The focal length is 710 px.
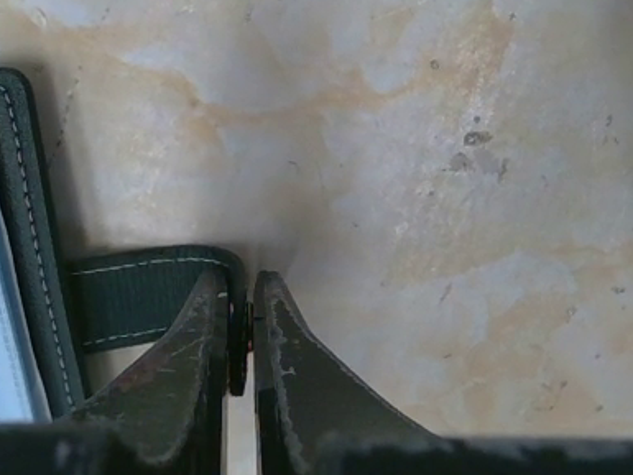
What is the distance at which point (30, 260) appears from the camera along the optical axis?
141 mm

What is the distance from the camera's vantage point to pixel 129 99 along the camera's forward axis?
0.14m

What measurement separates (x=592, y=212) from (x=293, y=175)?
0.202 feet

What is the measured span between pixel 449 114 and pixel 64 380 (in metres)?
0.10

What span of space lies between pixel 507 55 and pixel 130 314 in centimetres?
9.3

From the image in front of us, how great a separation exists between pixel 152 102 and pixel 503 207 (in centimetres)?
7.4

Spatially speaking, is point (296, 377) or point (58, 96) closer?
point (296, 377)

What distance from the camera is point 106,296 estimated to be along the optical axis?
0.492ft

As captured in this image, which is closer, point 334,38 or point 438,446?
point 438,446

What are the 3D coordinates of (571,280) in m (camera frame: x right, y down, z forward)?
(0.053, 0.009, 0.155)

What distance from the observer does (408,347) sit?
6.30 inches

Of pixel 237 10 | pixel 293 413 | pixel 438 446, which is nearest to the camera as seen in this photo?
pixel 438 446

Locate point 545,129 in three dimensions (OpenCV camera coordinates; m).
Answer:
(0.044, -0.021, 0.141)

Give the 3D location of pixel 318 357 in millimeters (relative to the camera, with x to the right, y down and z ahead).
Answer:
(0, 16, 99)

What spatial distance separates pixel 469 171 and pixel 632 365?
6.0cm

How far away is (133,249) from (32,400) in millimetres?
40

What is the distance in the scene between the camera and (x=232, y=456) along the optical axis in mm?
97

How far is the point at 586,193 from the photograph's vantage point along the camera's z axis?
14.7 centimetres

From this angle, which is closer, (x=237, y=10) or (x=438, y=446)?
(x=438, y=446)

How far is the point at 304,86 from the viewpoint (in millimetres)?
137

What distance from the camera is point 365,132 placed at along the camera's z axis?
0.461ft

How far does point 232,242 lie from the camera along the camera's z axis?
0.15 m

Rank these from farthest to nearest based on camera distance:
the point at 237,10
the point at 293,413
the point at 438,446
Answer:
the point at 237,10 > the point at 293,413 > the point at 438,446
